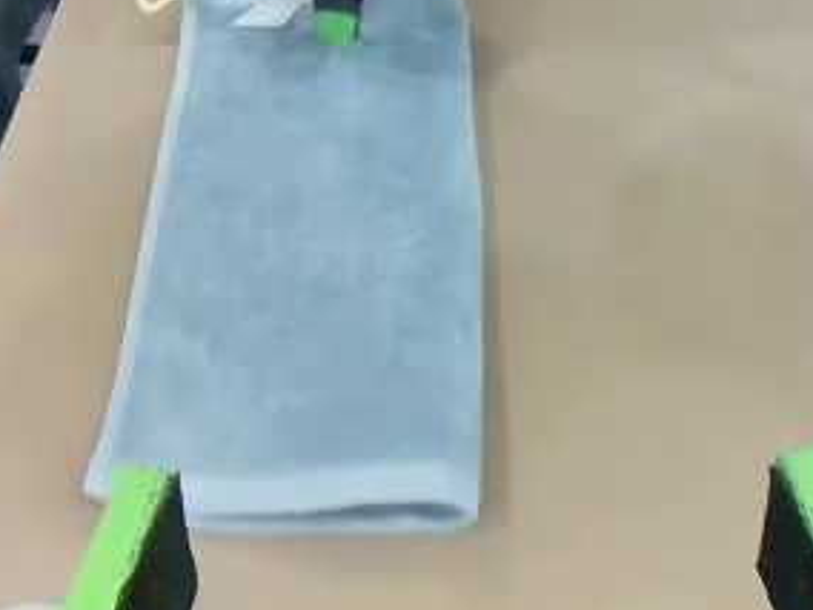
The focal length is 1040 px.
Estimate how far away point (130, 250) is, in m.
0.53
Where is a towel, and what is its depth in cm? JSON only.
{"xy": [302, 347], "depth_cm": 49.2}
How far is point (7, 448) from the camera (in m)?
0.45
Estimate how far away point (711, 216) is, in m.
0.55
